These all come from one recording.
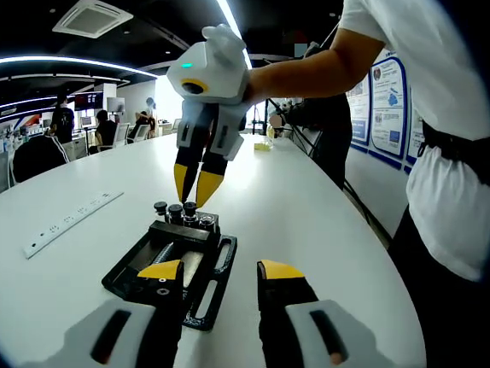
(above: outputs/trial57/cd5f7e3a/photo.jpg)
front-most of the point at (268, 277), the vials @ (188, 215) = The point at (268, 277).
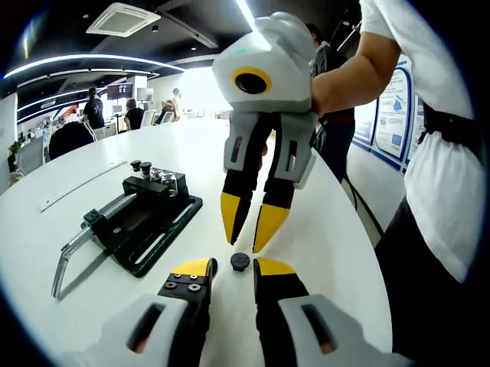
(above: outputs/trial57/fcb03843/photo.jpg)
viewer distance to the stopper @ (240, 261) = 14.3 centimetres.
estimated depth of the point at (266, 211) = 13.2 centimetres.
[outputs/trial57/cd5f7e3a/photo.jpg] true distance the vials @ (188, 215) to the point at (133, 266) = 9.4 centimetres.
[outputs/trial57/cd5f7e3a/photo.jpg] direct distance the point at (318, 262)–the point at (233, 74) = 25.5 centimetres.
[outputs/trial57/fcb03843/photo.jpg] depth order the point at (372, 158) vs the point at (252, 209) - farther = The point at (372, 158).
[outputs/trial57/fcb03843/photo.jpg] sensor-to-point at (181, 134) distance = 75.1 centimetres.
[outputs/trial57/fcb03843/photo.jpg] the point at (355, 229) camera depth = 20.8 centimetres.
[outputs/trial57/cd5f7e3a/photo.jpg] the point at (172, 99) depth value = 511.6 centimetres.
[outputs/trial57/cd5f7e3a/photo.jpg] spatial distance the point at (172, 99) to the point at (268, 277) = 621.9 centimetres.
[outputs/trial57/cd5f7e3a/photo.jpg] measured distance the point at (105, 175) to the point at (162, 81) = 606.3 centimetres.
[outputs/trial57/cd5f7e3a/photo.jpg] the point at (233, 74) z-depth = 15.5 centimetres.
